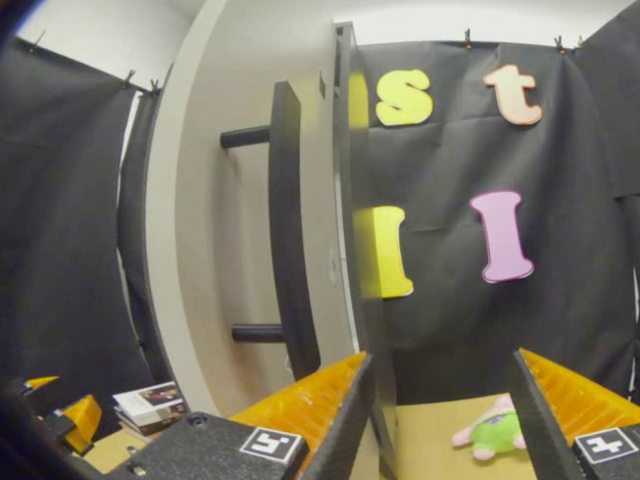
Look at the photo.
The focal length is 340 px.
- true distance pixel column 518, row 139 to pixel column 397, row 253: 59 cm
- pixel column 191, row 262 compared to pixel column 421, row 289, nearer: pixel column 191, row 262
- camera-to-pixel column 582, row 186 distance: 76 cm
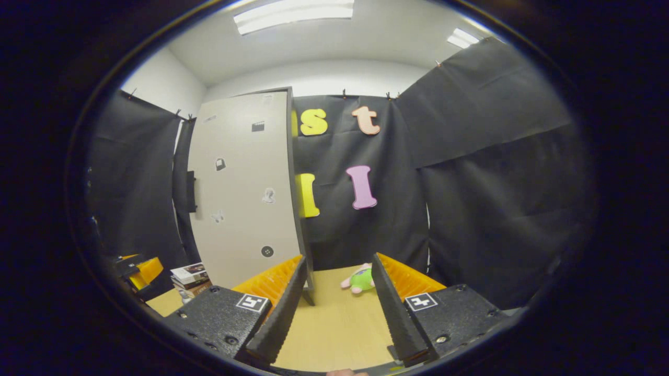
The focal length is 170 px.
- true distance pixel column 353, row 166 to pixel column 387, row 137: 36 cm
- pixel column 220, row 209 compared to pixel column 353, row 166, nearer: pixel column 220, row 209
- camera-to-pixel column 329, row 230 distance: 106 cm
